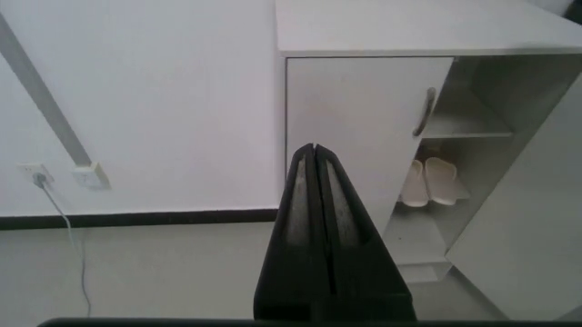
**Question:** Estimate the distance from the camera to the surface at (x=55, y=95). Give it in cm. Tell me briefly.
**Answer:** Roughly 74.0 cm from the viewpoint.

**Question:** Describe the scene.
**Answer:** A dark gripper points towards a white cabinet with a closed door and open shelves, one of which holds a pair of pale shoes or slippers. To the left is a plain white wall with a dark baseboard, a socket and a white cable hanging down to the grey floor.

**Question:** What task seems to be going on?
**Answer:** The gripper seems to be facing a white cabinet with footwear on a shelf, but it isn't clear what it's about to do.

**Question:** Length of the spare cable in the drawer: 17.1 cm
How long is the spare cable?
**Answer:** The spare cable is 17.1 cm long.

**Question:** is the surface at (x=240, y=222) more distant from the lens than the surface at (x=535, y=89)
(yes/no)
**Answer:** yes

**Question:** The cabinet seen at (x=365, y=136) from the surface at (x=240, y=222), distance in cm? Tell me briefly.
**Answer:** Just about 74.3 cm.

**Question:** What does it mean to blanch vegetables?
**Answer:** Boil briefly, then cool in ice water.

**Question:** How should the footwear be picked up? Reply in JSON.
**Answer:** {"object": "pale footwear", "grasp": "pinch one at a time by an edge", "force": "gentle", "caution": "avoid hitting the shelf above"}

